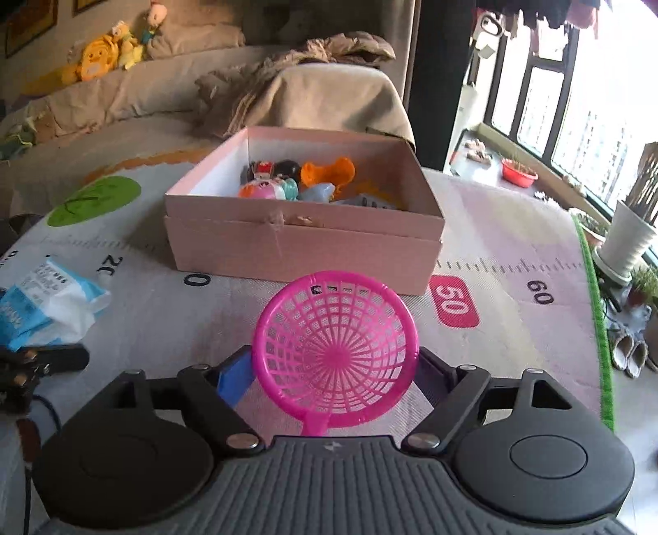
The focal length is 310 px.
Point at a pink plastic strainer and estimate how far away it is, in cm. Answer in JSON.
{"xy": [335, 350], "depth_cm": 12.8}
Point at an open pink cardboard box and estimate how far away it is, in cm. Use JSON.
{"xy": [288, 251], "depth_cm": 20.7}
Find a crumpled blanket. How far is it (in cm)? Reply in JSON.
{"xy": [296, 57], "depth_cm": 60.9}
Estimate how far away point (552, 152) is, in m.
2.04
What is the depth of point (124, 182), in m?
0.35
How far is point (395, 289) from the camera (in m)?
0.22
